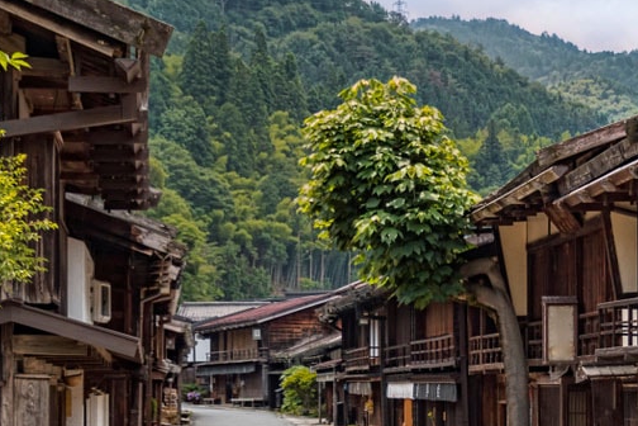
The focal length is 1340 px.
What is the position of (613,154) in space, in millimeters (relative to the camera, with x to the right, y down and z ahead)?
(4417, -882, 20187)

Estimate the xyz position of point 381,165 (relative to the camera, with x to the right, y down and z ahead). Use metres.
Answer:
(1.24, -0.94, 26.69)

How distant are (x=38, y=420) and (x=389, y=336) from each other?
105 ft

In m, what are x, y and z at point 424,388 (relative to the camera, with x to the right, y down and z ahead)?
(3.12, 5.17, 39.37)

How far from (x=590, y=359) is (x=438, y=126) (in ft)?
21.0

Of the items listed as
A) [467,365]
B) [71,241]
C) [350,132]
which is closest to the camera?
[71,241]

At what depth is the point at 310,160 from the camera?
2754cm

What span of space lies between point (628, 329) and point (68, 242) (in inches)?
367

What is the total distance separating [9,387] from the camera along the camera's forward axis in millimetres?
15362

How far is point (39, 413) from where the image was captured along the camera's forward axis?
51.5ft

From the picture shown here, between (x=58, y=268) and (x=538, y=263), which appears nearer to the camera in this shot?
(x=58, y=268)

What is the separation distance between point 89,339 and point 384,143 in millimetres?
13136

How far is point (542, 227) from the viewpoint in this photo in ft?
93.8

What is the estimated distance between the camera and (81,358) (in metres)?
17.8

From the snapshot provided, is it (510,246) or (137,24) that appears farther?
(510,246)

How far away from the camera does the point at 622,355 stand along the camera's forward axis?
65.6ft

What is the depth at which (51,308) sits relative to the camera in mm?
18004

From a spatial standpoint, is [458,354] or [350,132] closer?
[350,132]

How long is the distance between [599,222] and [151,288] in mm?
13470

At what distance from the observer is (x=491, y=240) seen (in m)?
29.8

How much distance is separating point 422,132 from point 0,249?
1530cm

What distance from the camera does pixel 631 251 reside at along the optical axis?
21.9 m

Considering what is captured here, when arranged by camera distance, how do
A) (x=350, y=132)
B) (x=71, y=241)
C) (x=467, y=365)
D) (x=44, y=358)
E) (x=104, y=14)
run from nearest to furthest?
(x=104, y=14), (x=44, y=358), (x=71, y=241), (x=350, y=132), (x=467, y=365)
